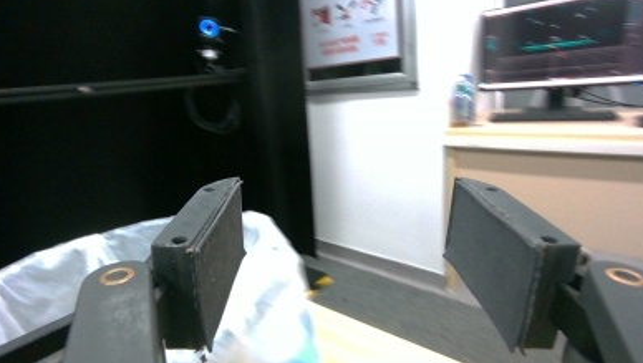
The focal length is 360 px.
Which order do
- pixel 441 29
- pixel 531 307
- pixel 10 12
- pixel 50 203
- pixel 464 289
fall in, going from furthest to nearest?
pixel 464 289 → pixel 441 29 → pixel 50 203 → pixel 10 12 → pixel 531 307

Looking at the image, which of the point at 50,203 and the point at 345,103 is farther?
the point at 345,103

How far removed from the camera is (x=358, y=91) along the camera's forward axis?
5.322 feet

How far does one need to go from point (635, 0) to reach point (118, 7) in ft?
5.87

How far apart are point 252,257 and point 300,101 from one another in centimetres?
132.4

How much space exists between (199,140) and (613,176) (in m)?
1.48

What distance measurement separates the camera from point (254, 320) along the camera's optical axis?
0.21 metres

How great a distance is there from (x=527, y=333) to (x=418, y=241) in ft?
5.48

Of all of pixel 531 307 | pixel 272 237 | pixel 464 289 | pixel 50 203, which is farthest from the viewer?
pixel 464 289

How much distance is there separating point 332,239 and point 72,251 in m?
1.70

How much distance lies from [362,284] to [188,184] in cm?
91.7

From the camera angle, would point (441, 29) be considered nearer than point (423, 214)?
Yes

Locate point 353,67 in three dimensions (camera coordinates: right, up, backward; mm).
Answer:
(142, 504, -1583)

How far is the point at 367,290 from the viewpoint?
166.3 centimetres

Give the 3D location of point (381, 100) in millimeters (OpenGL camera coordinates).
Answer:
(262, 353, -1566)

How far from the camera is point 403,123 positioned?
1539mm

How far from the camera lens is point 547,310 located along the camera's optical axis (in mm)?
69

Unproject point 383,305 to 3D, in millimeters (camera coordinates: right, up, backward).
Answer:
(266, -533, -1550)

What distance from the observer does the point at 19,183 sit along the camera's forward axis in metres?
1.03

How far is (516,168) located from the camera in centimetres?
132.5

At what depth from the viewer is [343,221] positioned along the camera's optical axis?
190.1 cm

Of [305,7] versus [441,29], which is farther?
[305,7]

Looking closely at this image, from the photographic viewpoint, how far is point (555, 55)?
1.46 m
